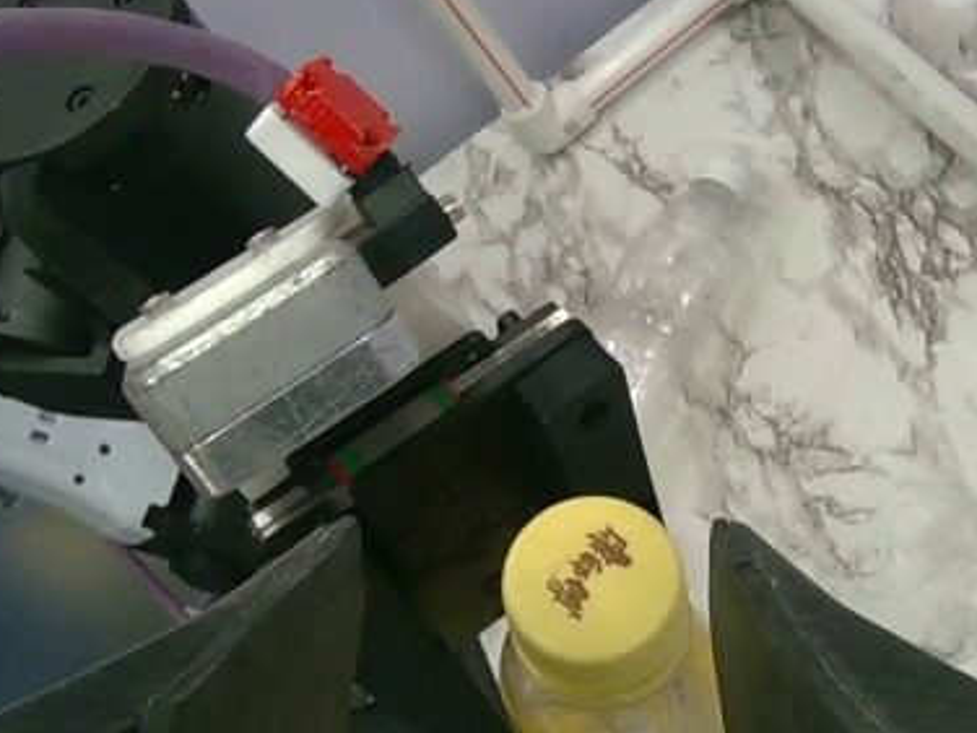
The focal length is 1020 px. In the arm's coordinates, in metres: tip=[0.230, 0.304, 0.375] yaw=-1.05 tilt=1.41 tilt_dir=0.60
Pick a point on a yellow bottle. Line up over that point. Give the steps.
Yellow bottle: at (606, 664)
Going straight down, the gripper lands at: (595, 591)
Gap right in the image ≈ 0.001 m
Gap up in the image ≈ -0.012 m
Image right, in the arm's axes = (cos(yaw), sin(yaw)) = (cos(-1.05), sin(-1.05)) = (0.498, -0.867)
Image up, in the arm's axes = (-sin(yaw), cos(yaw)) = (0.867, 0.498)
Move = gap right * image right + gap up * image up = 0.001 * (0.498, -0.867) + (-0.012) * (0.867, 0.498) = (-0.010, -0.007) m
Goal = tip + move = (0.230, 0.304) + (-0.010, -0.007) = (0.220, 0.297) m
Distance to move = sqrt((-0.010)^2 + (-0.007)^2) = 0.012 m
Already lined up (within 0.02 m)? 0.012 < 0.02, so yes
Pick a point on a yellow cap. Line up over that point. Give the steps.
Yellow cap: at (596, 599)
Going straight down, the gripper lands at: (595, 591)
Gap right in the image ≈ 0.000 m
Gap up in the image ≈ -0.001 m
Image right, in the arm's axes = (cos(yaw), sin(yaw)) = (cos(-1.05), sin(-1.05)) = (0.498, -0.867)
Image up, in the arm's axes = (-sin(yaw), cos(yaw)) = (0.867, 0.498)
Move = gap right * image right + gap up * image up = 0.000 * (0.498, -0.867) + (-0.001) * (0.867, 0.498) = (-0.001, 0.000) m
Goal = tip + move = (0.230, 0.304) + (-0.001, 0.000) = (0.229, 0.304) m
Distance to move = sqrt((-0.001)^2 + 0.000^2) = 0.001 m
Already lined up (within 0.02 m)? 0.001 < 0.02, so yes
